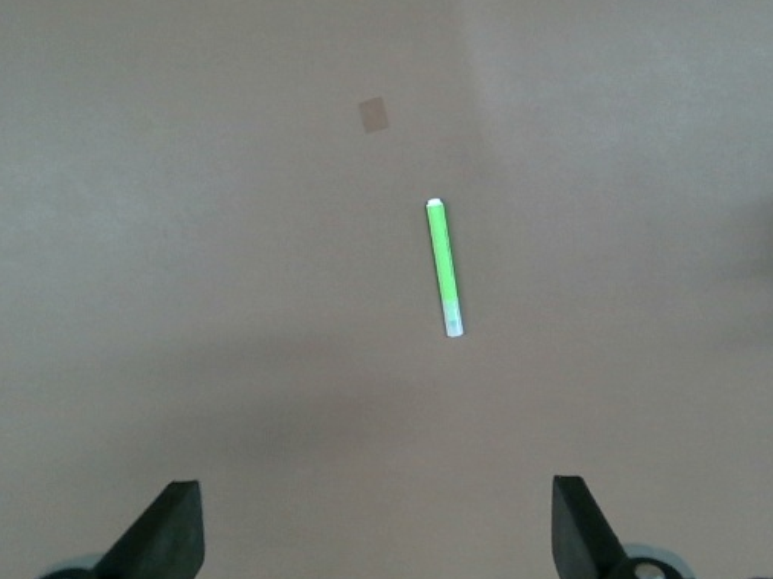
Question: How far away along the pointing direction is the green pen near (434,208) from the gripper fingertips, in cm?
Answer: 40.3 cm along the approach axis.

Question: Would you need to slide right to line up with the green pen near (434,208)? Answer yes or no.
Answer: Yes

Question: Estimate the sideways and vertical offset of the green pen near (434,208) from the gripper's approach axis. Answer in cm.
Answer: It's 2.6 cm right and 8.0 cm up in the gripper's frame.

